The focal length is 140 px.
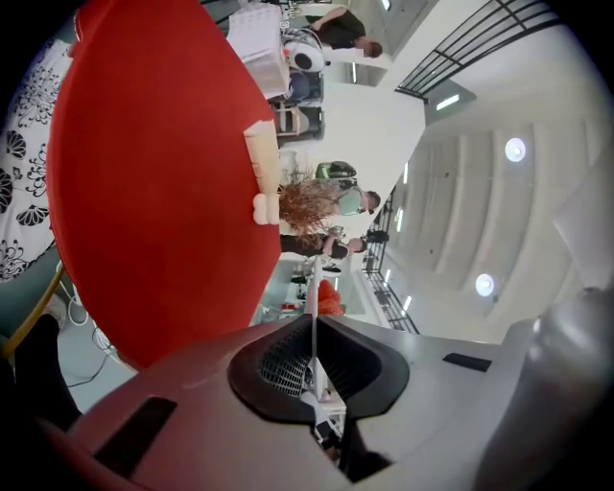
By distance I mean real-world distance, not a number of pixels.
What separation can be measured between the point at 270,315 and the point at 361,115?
448.6 cm

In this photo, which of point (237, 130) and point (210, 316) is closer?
point (210, 316)

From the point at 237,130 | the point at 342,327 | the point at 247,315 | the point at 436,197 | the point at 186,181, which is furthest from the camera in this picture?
the point at 436,197

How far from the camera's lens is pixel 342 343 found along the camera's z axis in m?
0.074

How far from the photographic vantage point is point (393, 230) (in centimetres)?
531.4

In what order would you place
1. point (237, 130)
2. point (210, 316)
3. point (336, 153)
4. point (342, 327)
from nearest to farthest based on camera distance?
point (342, 327) < point (210, 316) < point (237, 130) < point (336, 153)

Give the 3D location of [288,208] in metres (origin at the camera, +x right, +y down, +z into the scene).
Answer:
(-0.062, -0.096, 0.388)

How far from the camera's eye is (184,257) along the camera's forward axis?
16.4 centimetres

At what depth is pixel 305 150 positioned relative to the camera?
2.585m

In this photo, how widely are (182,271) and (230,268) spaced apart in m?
0.131

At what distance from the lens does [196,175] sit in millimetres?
175

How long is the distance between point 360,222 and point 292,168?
1943 millimetres

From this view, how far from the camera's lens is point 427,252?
4.560 metres

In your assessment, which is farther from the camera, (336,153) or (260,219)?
(336,153)

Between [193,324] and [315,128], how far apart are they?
2.820m

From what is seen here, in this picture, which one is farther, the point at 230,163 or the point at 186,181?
the point at 230,163

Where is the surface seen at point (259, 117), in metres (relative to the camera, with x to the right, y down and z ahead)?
(-0.164, -0.404, 0.364)

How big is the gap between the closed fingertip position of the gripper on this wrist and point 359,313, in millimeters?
4153

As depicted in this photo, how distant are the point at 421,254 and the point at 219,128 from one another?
634.9 cm

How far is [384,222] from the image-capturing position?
4917 mm

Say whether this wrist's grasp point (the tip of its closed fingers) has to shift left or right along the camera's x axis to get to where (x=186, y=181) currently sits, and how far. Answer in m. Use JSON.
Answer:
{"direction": "left", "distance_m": 0.182}

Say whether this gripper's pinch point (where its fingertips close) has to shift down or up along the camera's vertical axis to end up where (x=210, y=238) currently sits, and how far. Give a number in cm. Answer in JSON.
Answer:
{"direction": "up", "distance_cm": 6.3}

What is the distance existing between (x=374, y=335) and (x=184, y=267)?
0.760 ft

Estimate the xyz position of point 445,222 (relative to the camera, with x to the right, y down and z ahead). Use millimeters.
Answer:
(4607, -743, 3896)

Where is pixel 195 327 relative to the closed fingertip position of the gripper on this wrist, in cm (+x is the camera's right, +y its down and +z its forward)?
(-18.3, 7.4, 5.8)

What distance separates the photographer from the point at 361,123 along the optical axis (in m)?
2.375

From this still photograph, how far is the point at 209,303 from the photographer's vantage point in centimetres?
21.2
